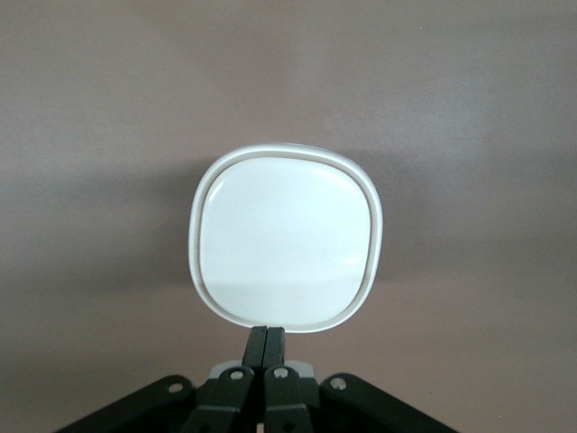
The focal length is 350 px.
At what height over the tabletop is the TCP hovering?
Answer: The drop is 223 millimetres.
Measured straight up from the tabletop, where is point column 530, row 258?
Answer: It's 0 millimetres up.
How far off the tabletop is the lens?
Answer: The camera is at 367 millimetres.
